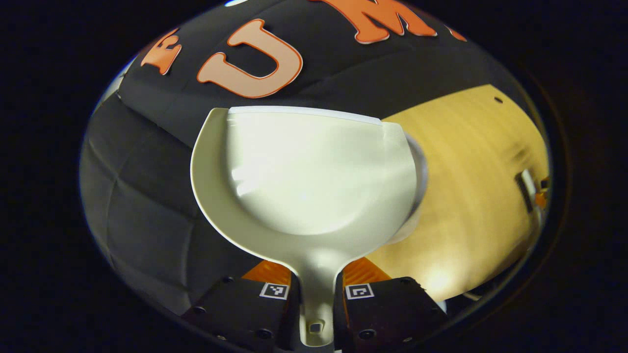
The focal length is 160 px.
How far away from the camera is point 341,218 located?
15.2 cm

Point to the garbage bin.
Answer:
(420, 171)

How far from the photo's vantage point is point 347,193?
0.509 feet

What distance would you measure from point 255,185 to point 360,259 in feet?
0.395

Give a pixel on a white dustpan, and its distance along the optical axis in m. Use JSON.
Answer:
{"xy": [304, 171], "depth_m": 0.153}

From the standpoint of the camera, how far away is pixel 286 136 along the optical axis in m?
0.150

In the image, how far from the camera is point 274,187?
0.149 metres

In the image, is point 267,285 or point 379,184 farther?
point 379,184

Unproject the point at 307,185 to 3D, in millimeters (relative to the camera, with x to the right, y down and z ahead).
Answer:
(-5, 7, 152)

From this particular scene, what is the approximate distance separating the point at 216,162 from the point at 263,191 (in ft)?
0.193

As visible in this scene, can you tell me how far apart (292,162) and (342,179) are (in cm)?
5.4

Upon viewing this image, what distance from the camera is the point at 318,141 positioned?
15.3cm

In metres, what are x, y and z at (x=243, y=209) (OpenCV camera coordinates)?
(-0.066, 0.032, 0.134)

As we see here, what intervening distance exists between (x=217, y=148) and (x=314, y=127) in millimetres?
101

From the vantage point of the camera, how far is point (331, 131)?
0.502 ft

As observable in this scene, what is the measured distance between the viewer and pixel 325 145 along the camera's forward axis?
15.4 centimetres

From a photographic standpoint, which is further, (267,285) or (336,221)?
(336,221)

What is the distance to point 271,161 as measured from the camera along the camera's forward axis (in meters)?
0.150
